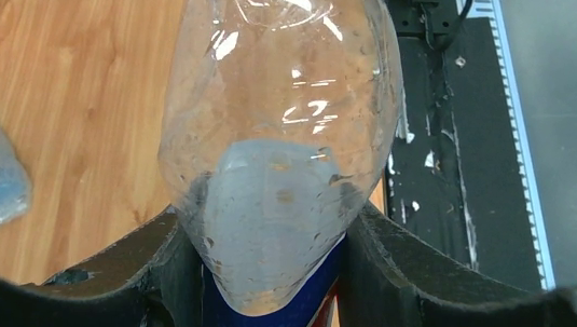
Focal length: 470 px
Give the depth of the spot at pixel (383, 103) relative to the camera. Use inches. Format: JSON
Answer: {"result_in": 3.6}
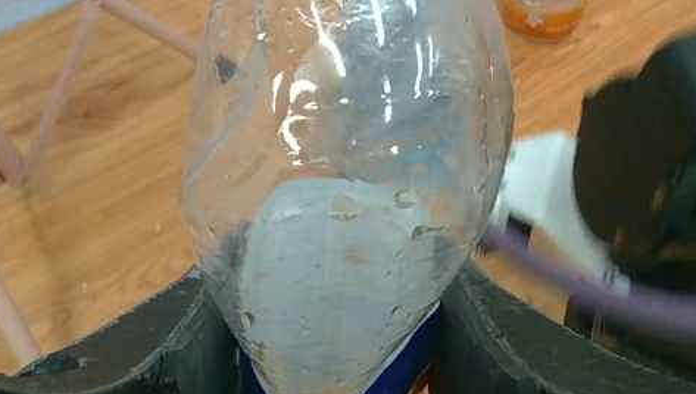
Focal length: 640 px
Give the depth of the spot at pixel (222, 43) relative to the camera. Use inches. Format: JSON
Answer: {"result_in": 3.4}
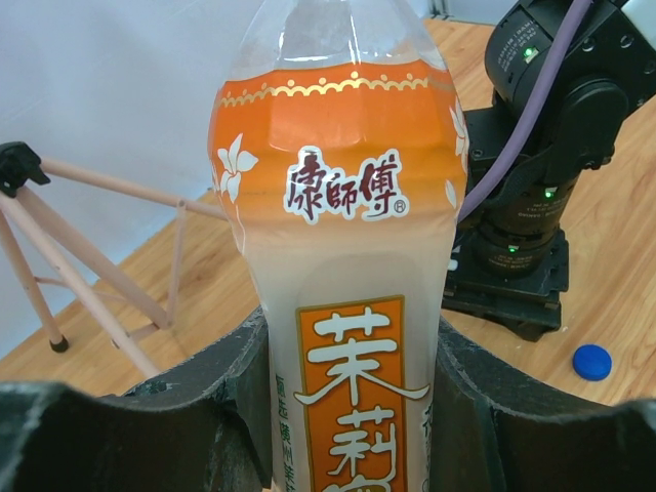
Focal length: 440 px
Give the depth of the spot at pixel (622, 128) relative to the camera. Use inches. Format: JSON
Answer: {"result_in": 21.1}
